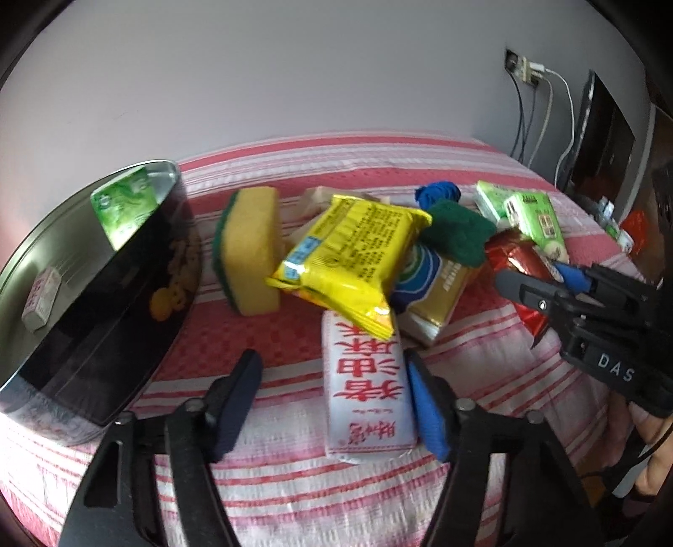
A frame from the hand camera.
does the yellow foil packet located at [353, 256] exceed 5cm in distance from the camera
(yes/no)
Yes.
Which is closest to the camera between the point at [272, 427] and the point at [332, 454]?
The point at [332, 454].
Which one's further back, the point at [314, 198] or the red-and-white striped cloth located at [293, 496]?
The point at [314, 198].
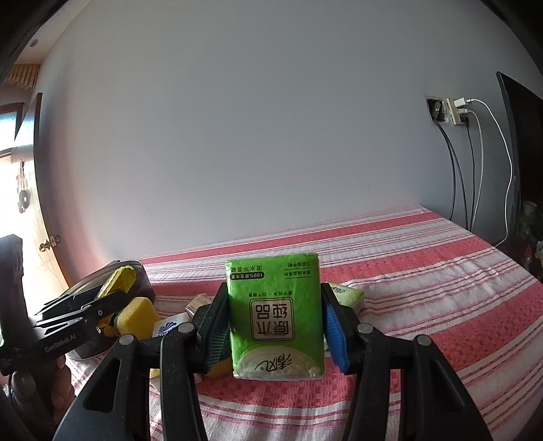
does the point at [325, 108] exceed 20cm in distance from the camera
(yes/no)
Yes.
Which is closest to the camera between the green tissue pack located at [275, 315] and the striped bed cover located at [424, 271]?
The green tissue pack.
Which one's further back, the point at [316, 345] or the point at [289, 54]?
The point at [289, 54].
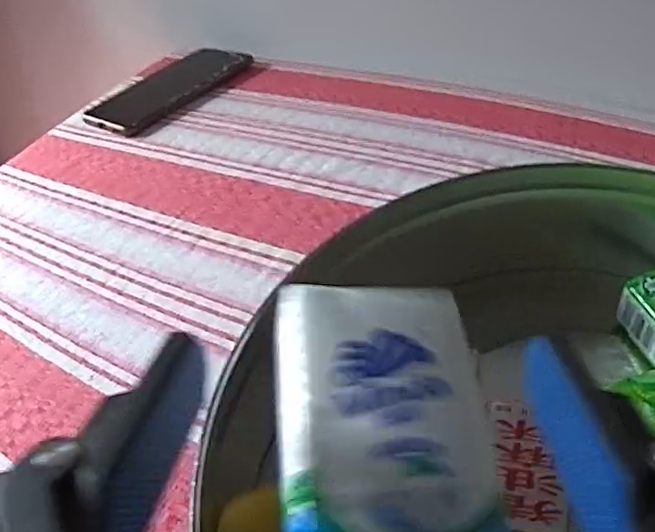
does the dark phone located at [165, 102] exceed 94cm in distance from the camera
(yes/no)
No.
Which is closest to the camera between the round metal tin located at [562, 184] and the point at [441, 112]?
The round metal tin located at [562, 184].
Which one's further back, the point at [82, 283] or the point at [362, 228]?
The point at [82, 283].
